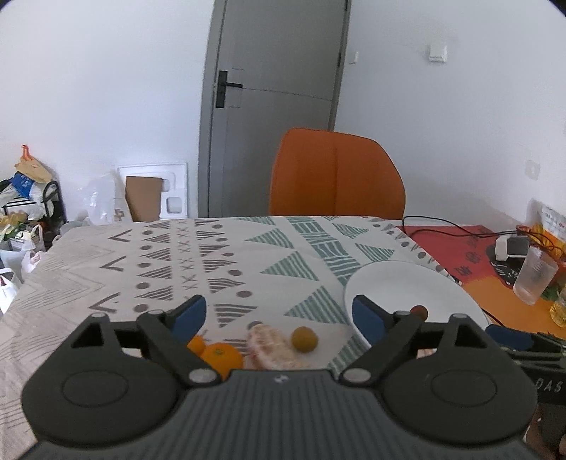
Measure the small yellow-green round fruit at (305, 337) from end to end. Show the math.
True span ≈ 2.7 cm
Endpoints: (294, 349), (313, 330)
Apparent span = √((313 - 294)² + (349 - 330)²) = 27 px
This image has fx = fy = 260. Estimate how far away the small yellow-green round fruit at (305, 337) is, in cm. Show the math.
Distance = focal length × true span / apparent span = 260 × 2.7 / 27 = 26.0 cm
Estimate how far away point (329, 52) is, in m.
1.426
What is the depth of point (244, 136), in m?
1.567
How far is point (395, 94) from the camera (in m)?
1.102
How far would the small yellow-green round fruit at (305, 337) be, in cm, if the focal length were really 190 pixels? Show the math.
Distance = focal length × true span / apparent span = 190 × 2.7 / 27 = 19.0 cm
